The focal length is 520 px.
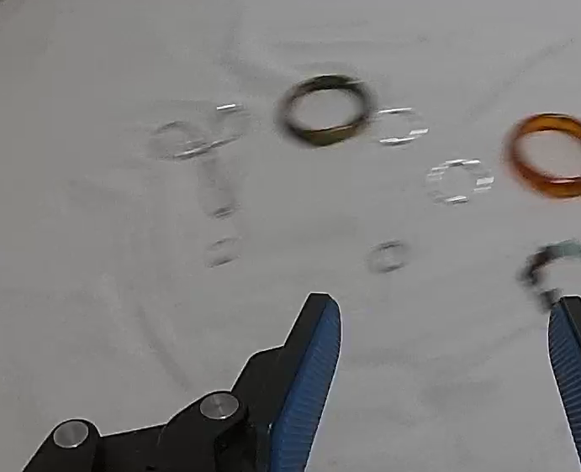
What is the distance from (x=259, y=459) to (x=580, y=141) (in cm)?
35.6

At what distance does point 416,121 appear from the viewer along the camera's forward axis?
384 mm

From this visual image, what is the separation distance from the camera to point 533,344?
0.27m

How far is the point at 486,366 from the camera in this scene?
267 millimetres

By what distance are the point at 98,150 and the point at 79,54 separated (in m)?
0.21

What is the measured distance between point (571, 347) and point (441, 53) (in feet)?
1.29

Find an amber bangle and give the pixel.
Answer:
(557, 156)

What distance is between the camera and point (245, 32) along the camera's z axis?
512mm

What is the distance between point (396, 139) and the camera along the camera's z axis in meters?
0.38

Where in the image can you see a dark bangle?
(325, 122)

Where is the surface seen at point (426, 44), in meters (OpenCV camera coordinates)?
(0.120, -0.176, 0.439)

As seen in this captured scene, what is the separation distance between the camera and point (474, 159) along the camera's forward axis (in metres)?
0.35

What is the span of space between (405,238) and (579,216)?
118mm

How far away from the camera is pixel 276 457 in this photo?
7.6cm

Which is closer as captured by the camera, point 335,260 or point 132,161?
point 335,260

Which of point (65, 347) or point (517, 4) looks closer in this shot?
point (65, 347)

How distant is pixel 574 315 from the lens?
9.2 centimetres

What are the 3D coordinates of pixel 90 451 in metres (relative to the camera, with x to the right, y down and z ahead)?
(-0.036, 0.036, 0.077)

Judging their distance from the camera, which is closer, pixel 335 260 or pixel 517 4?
pixel 335 260
